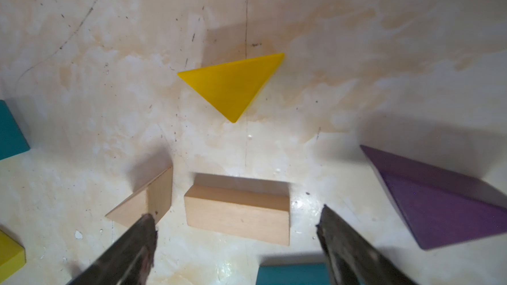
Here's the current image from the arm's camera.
right or left: where does the yellow wedge at column 231, row 82 have to go to get to the purple wedge at column 445, row 203?
(A) right
(B) left
Answer: A
For moving the purple wedge at column 445, row 203 to the yellow wedge at column 231, row 82, state the direction in the image: up or down.
(A) down
(B) up
Answer: B
